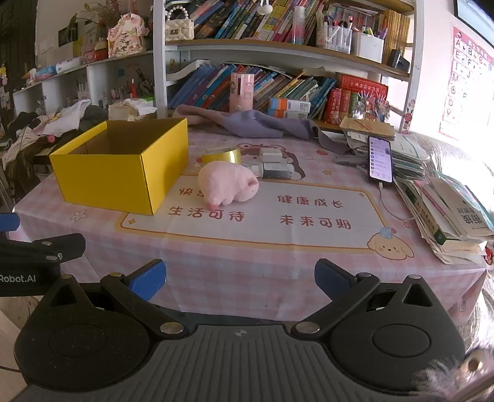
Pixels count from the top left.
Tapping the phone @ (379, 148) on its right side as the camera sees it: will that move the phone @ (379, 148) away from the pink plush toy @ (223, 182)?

No

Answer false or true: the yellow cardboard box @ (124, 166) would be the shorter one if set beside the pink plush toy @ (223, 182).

False

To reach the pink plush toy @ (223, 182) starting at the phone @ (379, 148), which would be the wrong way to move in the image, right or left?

Right

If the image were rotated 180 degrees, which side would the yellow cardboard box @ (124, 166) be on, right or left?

Right

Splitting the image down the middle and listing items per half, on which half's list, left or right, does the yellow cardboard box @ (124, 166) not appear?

Right

